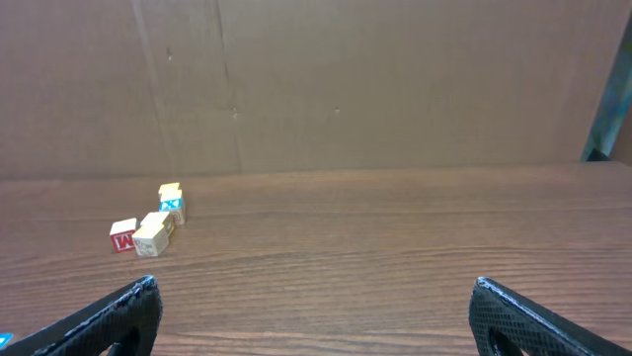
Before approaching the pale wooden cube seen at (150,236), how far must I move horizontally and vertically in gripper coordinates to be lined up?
20.8 cm to the left, 16.6 cm down
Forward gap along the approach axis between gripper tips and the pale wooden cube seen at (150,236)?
26.3 cm
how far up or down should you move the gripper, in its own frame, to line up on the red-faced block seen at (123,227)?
16.7 cm down
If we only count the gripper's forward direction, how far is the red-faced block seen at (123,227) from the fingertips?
28.4 cm
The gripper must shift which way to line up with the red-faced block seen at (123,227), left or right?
left
